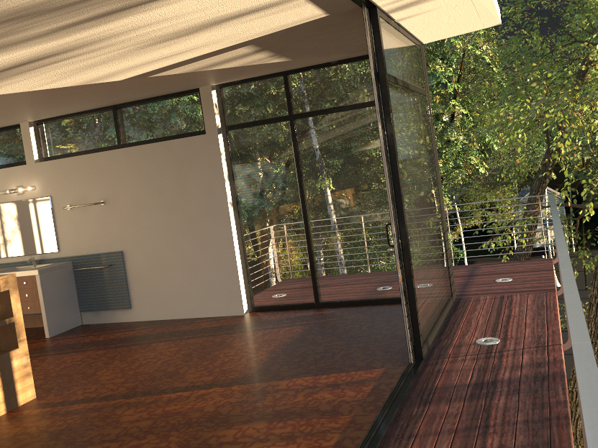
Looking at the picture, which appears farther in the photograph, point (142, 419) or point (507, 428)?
point (142, 419)

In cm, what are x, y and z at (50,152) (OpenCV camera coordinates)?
(-296, -85, 765)

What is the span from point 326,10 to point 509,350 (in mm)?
2632

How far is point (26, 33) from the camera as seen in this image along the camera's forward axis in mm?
3134

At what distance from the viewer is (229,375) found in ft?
15.8

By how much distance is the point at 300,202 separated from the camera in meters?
6.61

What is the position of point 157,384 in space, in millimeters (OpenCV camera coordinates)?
(-1061, 1205, 4859)

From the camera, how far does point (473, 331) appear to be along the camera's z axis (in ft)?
16.4

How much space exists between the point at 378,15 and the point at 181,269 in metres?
3.86

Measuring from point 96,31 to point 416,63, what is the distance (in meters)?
3.06

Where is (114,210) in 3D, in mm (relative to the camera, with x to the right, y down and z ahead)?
(-2098, -159, 7321)

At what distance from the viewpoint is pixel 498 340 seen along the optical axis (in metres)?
4.65

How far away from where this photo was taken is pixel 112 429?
13.3ft

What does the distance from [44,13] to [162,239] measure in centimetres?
435

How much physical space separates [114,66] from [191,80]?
152 centimetres

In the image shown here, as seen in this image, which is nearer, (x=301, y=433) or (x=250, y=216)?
(x=301, y=433)

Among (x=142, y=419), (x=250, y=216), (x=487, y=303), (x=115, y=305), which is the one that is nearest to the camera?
(x=142, y=419)

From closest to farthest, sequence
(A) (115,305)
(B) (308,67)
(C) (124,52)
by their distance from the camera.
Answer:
1. (C) (124,52)
2. (B) (308,67)
3. (A) (115,305)

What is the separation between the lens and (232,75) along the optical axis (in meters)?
5.87

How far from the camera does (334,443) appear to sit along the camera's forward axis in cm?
337

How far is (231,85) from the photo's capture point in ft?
22.1

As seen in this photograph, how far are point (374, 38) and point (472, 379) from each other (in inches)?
92.1
